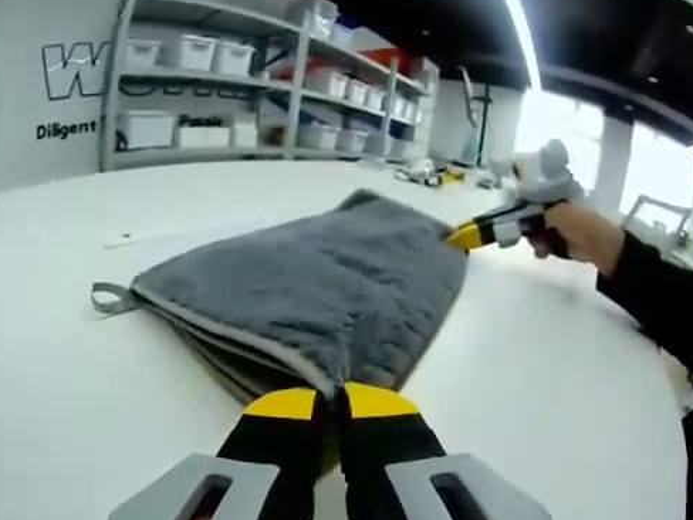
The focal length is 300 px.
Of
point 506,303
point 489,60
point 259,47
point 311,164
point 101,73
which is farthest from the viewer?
point 489,60

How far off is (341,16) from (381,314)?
435.9 centimetres

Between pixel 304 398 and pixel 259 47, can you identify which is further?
pixel 259 47

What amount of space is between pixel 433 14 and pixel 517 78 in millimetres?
2688

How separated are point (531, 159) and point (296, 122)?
243.1 cm

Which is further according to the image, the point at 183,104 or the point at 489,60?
the point at 489,60

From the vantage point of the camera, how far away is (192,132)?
6.458 feet

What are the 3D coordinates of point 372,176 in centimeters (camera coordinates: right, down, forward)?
(9.6, -29.8, 105.7)

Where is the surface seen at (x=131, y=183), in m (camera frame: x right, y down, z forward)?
(-0.471, -0.166, 0.526)

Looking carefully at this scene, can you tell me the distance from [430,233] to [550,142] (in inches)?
7.64

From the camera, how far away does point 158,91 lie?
1.846 metres

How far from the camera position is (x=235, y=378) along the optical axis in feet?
0.468

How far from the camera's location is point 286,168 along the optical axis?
0.956 metres

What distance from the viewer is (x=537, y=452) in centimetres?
11.6

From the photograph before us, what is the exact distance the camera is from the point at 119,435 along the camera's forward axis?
0.091 metres

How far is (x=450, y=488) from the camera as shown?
5.5 centimetres

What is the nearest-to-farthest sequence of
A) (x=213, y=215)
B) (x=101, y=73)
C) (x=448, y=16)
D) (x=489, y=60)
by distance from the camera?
(x=213, y=215) < (x=101, y=73) < (x=448, y=16) < (x=489, y=60)

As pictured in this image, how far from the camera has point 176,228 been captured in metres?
0.330

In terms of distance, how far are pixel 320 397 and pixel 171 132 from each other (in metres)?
2.371

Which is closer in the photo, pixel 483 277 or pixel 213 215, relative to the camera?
pixel 483 277

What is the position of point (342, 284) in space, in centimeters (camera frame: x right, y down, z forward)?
(-0.2, 1.6, 19.9)

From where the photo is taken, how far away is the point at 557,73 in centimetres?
351.5

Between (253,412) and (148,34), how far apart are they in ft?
9.043
